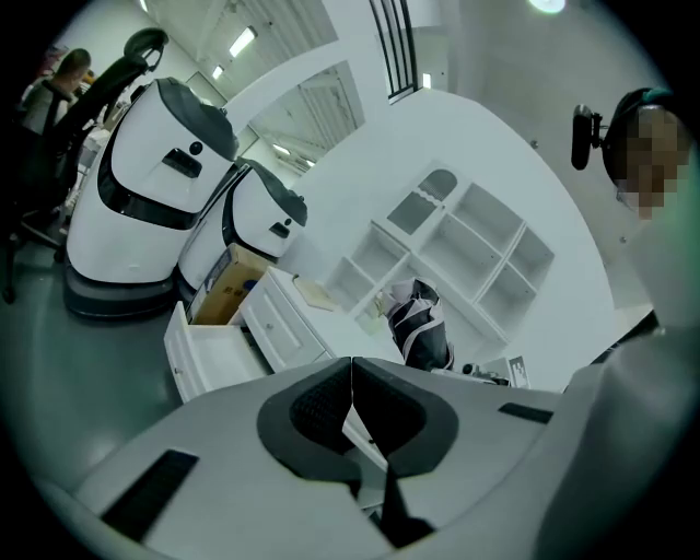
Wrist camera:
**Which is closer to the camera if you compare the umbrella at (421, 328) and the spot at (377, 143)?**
the umbrella at (421, 328)

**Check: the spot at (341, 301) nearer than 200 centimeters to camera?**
yes

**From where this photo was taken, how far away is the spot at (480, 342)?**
86.9 centimeters

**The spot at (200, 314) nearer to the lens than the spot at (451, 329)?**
yes

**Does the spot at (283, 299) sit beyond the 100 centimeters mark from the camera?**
no

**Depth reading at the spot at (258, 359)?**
66.4 centimeters

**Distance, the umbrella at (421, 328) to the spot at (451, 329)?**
96.2 centimeters

